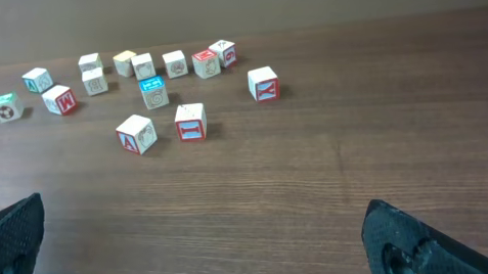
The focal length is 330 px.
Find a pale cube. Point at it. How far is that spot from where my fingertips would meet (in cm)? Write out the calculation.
Where the fingertips would meet: pixel (202, 215), depth ≈ 9.5 cm
Pale cube: pixel (7, 106), depth ≈ 47.5 cm
Ahead = object depth - fingertip depth = 47.5 - 9.5 = 38.0 cm
Right of the fingertips ≈ -28.2 cm
Down from the fingertips ≈ -1.6 cm
Straight-line distance = √(ahead² + right² + down²) = √(38.0² + (-28.2)² + (-1.6)²) = 47.3 cm
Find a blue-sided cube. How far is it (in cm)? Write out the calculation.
Pixel: (152, 86)
Opposite edges: (149, 78), (158, 106)
Apparent span = √((158 - 149)² + (106 - 78)²) = 29 px
True span ≈ 3.9 cm
Depth = focal length × true span / apparent span = 330 × 3.9 / 29 = 44.4 cm
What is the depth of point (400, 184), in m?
0.277
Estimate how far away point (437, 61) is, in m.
0.417
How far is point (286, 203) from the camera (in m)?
0.282
